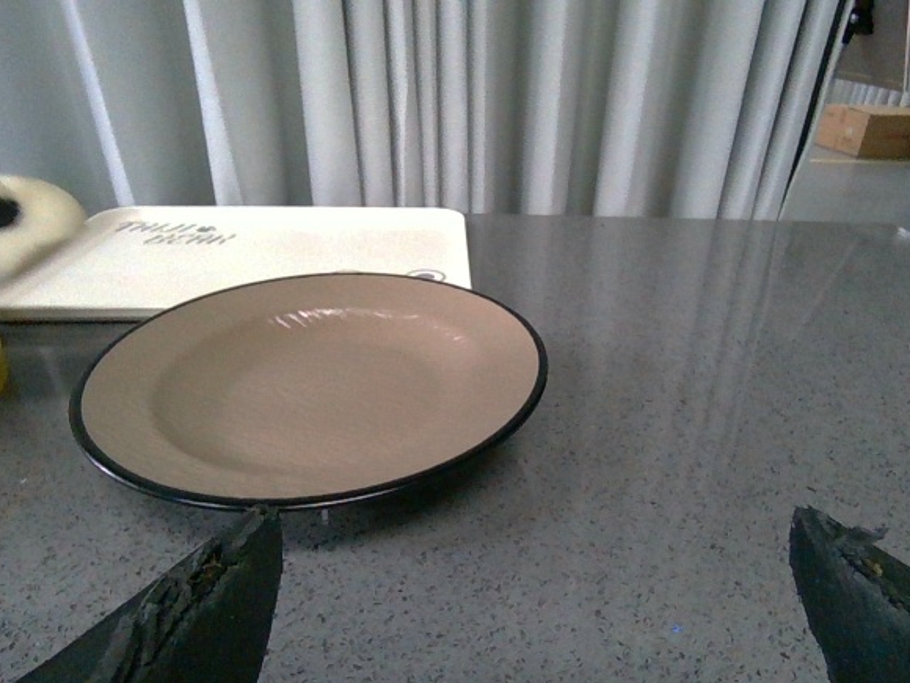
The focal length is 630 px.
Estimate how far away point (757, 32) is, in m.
0.631
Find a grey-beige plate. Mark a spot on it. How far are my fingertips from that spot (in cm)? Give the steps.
Where the fingertips would meet: at (521, 525), depth ≈ 10.0 cm
Grey-beige plate: at (309, 391), depth ≈ 34.1 cm
Ahead = object depth − fingertip depth = 34.1 − 10.0 = 24.1 cm
Right of the fingertips ≈ -9.7 cm
Down from the fingertips ≈ -1.9 cm
Distance = √(ahead² + right² + down²) = √(24.1² + (-9.7)² + (-1.9)²) = 26.0 cm
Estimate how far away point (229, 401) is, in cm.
32.4
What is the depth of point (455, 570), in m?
0.255
